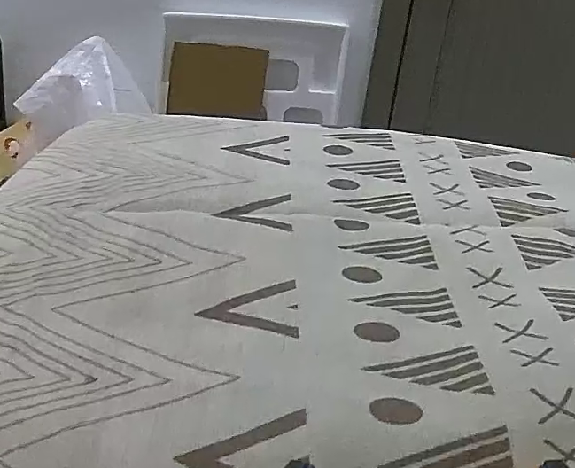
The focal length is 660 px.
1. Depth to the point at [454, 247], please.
12.9 inches
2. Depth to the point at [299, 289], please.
11.3 inches
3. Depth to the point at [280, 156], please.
16.1 inches
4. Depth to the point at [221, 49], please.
61.5 inches
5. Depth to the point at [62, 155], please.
15.7 inches
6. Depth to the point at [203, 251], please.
12.2 inches
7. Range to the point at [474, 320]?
10.8 inches
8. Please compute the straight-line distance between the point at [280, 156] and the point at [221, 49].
48.5 inches
